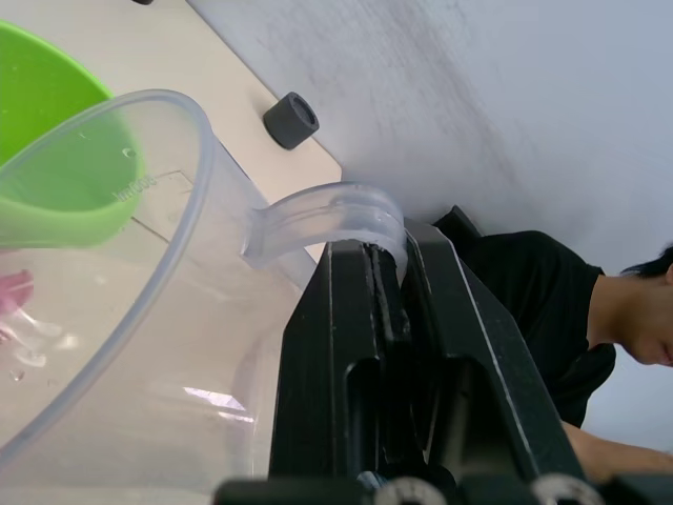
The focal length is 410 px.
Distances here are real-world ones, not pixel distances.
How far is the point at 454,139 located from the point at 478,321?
67.9 cm

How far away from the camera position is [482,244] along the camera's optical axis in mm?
771

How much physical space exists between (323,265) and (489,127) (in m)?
0.685

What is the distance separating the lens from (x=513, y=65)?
0.600m

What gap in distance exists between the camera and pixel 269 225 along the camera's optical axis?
0.085 m

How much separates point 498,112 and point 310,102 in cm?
29.9

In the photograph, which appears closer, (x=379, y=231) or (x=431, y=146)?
(x=379, y=231)

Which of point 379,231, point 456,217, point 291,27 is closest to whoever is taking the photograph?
point 379,231

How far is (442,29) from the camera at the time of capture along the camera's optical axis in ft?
1.862

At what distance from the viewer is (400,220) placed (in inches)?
3.10

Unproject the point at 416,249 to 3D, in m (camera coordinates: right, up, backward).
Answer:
(0.014, 0.000, -0.072)

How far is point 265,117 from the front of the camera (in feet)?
1.865

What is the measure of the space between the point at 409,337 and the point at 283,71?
61.1 cm

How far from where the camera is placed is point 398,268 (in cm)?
7.3

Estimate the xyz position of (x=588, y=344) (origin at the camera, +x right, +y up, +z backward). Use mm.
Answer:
(506, -192, -821)

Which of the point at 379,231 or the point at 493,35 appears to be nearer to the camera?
the point at 379,231

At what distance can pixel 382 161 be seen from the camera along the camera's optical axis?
0.717m
